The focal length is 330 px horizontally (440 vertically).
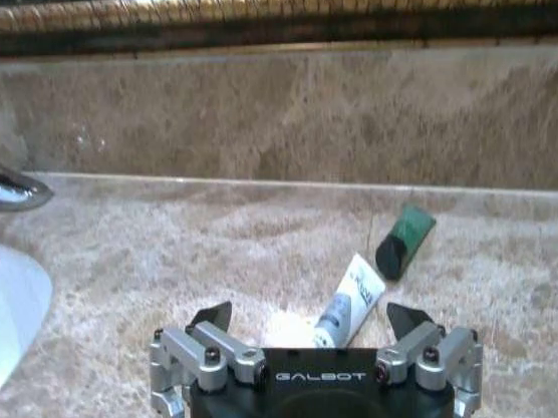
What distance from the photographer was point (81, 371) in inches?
9.78

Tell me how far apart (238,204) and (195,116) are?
4.15 inches

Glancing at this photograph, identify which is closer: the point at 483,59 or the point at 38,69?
the point at 483,59

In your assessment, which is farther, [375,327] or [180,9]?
[180,9]

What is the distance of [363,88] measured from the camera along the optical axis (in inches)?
14.32

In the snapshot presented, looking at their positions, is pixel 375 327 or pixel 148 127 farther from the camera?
pixel 148 127

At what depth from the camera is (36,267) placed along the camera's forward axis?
0.360 meters

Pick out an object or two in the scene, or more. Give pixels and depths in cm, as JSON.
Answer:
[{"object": "small white tube", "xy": [349, 302], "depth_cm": 25.0}]

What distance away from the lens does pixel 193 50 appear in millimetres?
399

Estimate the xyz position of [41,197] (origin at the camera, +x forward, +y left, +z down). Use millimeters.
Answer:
(442, 313, -11)

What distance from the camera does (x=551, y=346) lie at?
0.224 m

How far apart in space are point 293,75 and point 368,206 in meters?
0.143

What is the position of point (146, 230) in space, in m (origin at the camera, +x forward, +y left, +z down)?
(0.376, 0.150, 0.018)

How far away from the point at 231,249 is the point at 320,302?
108mm

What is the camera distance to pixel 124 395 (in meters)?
0.231

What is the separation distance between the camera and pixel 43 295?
0.321 meters

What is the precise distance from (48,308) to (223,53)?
264 millimetres

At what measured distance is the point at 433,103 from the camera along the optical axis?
352 mm
